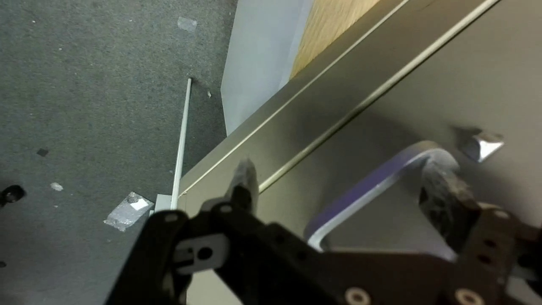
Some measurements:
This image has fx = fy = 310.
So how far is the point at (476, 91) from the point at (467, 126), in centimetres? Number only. 2.7
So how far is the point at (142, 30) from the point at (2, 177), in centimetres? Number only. 91.4
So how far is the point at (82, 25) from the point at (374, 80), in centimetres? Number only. 113.6
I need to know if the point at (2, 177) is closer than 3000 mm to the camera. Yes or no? yes
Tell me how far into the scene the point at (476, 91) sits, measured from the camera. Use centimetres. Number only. 19.7
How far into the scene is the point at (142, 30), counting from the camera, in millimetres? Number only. 1091
